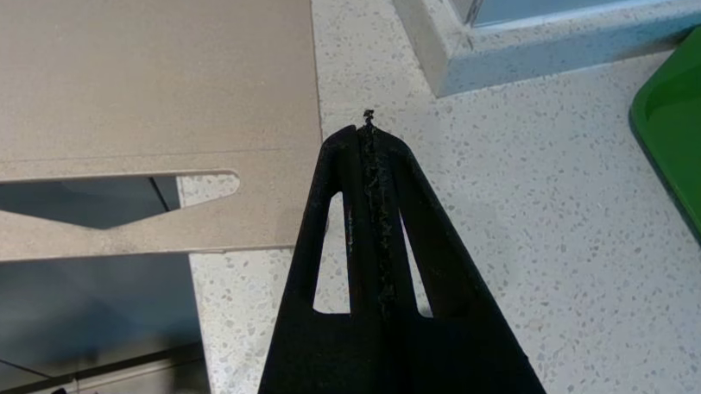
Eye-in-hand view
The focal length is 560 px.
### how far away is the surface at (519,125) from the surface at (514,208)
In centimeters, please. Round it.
The distance is about 6 centimeters.

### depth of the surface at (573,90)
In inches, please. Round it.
15 inches.

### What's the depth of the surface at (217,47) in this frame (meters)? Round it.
The surface at (217,47) sits about 0.36 meters away.

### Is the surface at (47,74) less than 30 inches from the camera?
Yes.

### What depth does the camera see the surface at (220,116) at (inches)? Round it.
About 13 inches.

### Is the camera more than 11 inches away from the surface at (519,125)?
Yes.

